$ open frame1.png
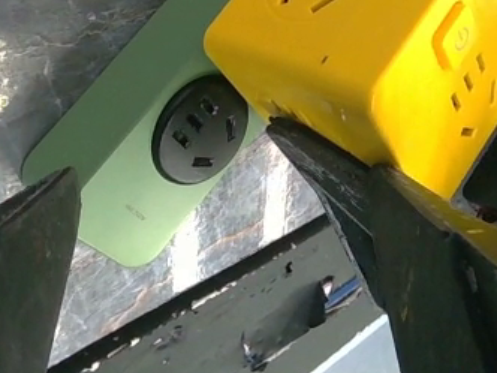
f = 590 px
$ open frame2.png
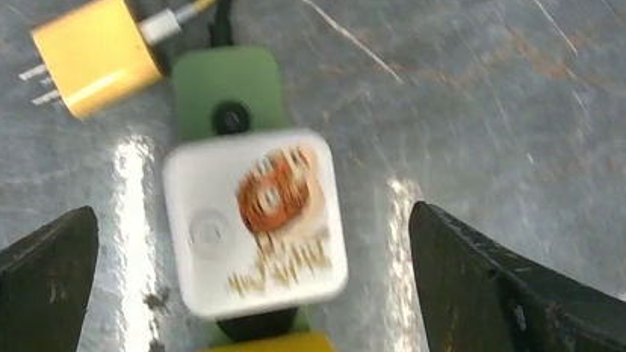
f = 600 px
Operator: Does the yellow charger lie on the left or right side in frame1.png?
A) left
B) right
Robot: B
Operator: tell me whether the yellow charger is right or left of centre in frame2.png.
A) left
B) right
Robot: A
